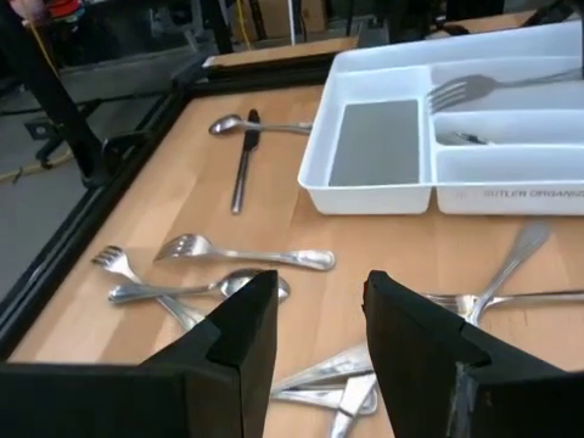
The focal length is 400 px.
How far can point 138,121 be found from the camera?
9.198 ft

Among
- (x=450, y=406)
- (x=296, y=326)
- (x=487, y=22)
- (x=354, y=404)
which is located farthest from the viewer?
(x=487, y=22)

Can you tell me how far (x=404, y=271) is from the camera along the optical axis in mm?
341

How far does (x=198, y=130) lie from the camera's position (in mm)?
598

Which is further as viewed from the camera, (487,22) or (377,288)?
(487,22)

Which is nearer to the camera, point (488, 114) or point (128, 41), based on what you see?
point (488, 114)

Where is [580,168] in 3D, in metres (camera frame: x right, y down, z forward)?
(0.253, -0.044, 0.356)

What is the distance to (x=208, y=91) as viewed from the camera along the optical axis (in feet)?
2.233

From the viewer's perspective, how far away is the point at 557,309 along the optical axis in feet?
0.954

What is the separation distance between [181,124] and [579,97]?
518 millimetres

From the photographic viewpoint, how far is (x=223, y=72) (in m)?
0.711

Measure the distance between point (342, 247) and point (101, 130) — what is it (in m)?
2.918

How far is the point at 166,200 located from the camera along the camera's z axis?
1.595 feet

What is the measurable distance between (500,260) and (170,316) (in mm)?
288

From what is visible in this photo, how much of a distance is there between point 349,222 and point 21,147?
339.2 centimetres

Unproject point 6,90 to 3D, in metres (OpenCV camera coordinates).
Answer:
(-2.852, -1.282, 3.779)

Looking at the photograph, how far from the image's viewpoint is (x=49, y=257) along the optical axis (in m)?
0.422

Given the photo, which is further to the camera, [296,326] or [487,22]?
[487,22]

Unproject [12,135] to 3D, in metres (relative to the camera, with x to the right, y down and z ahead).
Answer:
(-2.333, -0.696, 3.160)

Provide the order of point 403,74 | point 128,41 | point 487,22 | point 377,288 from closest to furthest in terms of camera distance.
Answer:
point 377,288 < point 403,74 < point 487,22 < point 128,41

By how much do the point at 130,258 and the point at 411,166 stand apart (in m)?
0.322

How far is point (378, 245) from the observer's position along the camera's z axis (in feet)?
1.206

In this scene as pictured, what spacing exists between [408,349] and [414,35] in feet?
1.900
